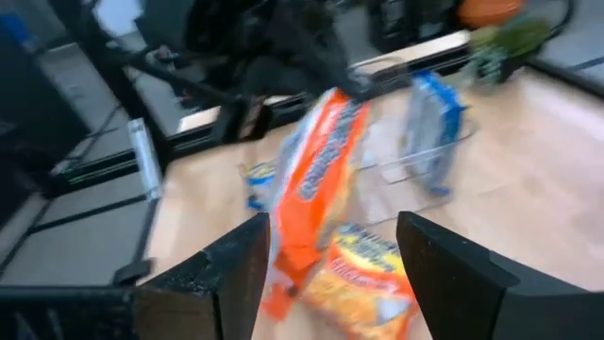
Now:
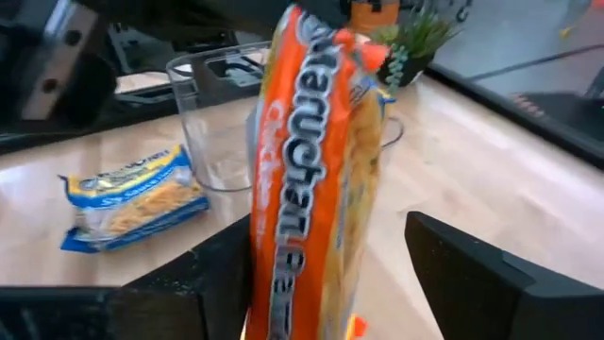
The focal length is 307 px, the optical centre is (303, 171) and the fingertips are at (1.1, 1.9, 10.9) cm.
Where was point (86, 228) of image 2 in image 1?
[257, 196]
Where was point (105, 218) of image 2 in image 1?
[268, 190]
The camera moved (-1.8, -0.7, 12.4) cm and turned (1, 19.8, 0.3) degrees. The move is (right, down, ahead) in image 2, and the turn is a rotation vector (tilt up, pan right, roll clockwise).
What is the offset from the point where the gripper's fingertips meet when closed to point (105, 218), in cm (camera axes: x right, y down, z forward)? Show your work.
Match in image 1: (268, 190)
Lens distortion: small
With the camera's turn undone = (268, 190) rotated by (-1, -19.8, -0.3) degrees = (151, 198)
Disparity in x = 151 − 105 = 46 px
Pixels from centre = 151 − 303 = -152 px
Depth = (focal length × move right − pixels from centre × move ahead) ÷ disparity = (307 × (-1.8) − (-152) × 12.4) ÷ 46 = (-552.6 − (-1884.8)) ÷ 46 = 1332.2 ÷ 46 = 29.0 cm
Right of the camera ≈ -19.0 cm
Down from the camera ≈ 4.5 cm
From the fingertips = (right, down, depth) − fingertips = (-19.0, 4.5, 29.0) − (1.1, 1.9, 10.9) = (-20.1, 2.6, 18.1) cm
Between the fingers? no
